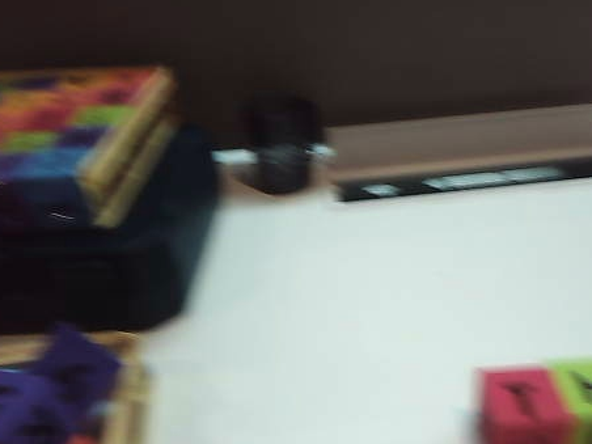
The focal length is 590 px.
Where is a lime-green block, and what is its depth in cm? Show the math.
Pixel: (97, 114)
Endpoints: (76, 115), (127, 115)
Size in the image = 127 − 76 = 51 px
Actual size ≈ 5.2 cm
Distance from the camera = focal length × actual size / size in the image = 590 × 5.2 / 51 = 60.2 cm
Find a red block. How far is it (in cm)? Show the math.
Pixel: (528, 425)
Endpoints: (483, 420), (572, 415)
Size in the image = √((572 − 483)² + (420 − 415)²) = 89 px
Actual size ≈ 5.6 cm
Distance from the camera = focal length × actual size / size in the image = 590 × 5.6 / 89 = 37.1 cm
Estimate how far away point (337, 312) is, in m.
0.560
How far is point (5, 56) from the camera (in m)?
0.694
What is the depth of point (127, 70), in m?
0.687
